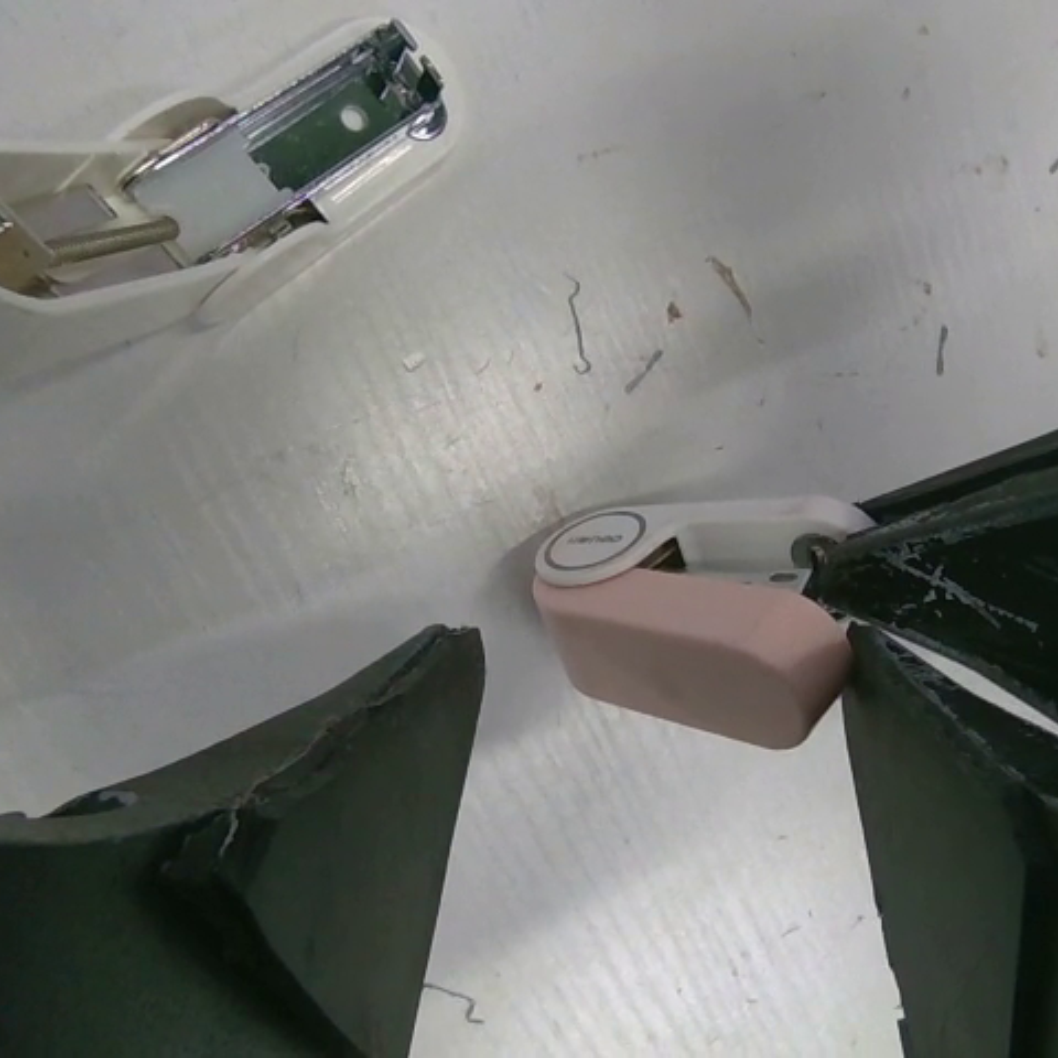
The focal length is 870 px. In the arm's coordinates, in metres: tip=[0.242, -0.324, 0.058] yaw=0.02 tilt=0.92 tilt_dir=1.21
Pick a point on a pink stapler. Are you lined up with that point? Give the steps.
Pink stapler: at (679, 618)
Spot straight below the gripper: (654, 642)
Gap right in the image ≈ 0.001 m
Gap up in the image ≈ 0.005 m
Image right, in the arm's axes = (cos(yaw), sin(yaw)) = (cos(0.02), sin(0.02)) = (1.000, 0.020)
Image up, in the arm's axes = (-sin(yaw), cos(yaw)) = (-0.020, 1.000)
Move = gap right × image right + gap up × image up = 0.001 × (1.000, 0.020) + 0.005 × (-0.020, 1.000) = (0.001, 0.005) m
New position = tip + move = (0.242, -0.324) + (0.001, 0.005) = (0.243, -0.319) m
Length of the move = √(0.001² + 0.005²) = 0.005 m
Lined up (within 0.02 m)? 0.005 < 0.02, so yes
